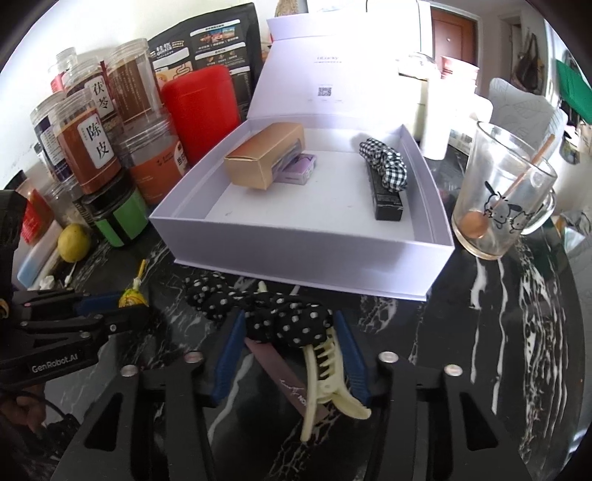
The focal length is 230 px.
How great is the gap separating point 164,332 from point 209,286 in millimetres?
67

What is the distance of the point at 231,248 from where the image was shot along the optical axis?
6.25 inches

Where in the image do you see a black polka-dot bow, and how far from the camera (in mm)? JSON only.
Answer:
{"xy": [285, 322], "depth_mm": 114}

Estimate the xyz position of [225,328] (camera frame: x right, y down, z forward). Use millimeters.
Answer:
(-29, 34, 95)

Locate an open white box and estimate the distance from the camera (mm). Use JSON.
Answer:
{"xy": [296, 237], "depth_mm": 133}

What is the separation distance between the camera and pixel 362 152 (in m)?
0.239

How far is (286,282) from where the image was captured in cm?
17.3

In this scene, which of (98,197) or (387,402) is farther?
(98,197)

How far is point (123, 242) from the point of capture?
0.725ft

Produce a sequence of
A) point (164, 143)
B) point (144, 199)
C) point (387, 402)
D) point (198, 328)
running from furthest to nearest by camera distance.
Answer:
point (144, 199)
point (164, 143)
point (198, 328)
point (387, 402)

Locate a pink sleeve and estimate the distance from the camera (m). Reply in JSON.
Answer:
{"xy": [285, 374], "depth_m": 0.118}

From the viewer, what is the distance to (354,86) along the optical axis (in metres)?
0.251

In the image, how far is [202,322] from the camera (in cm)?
15.9

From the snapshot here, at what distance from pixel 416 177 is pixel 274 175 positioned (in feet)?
0.473

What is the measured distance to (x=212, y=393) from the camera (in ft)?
0.204

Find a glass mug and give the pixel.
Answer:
[500,200]

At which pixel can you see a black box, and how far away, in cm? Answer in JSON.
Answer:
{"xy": [388, 207], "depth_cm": 18.8}

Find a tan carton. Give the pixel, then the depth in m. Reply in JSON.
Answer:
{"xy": [265, 157], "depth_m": 0.202}

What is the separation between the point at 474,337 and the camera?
12.0 centimetres

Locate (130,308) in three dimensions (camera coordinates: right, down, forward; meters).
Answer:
(-0.117, 0.041, 0.133)

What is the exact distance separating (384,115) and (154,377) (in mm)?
333

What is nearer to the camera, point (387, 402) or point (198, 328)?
point (387, 402)

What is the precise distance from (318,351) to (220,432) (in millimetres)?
84
